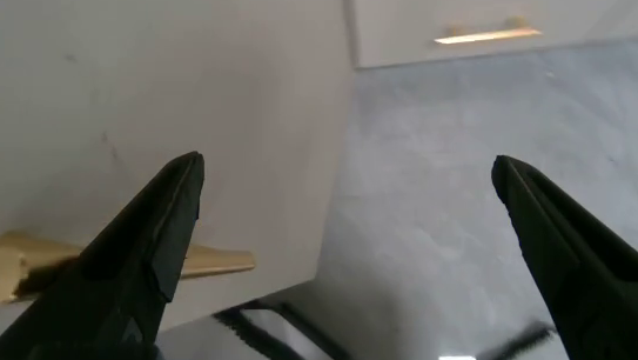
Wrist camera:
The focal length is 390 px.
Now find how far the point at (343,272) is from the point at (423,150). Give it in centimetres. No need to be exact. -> 29 cm
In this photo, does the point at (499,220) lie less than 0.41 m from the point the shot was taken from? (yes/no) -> no
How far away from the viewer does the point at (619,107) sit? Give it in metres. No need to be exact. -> 0.74 m
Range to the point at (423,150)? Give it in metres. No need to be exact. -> 0.77 m
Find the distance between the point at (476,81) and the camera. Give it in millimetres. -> 769 mm
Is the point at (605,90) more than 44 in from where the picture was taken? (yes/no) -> no
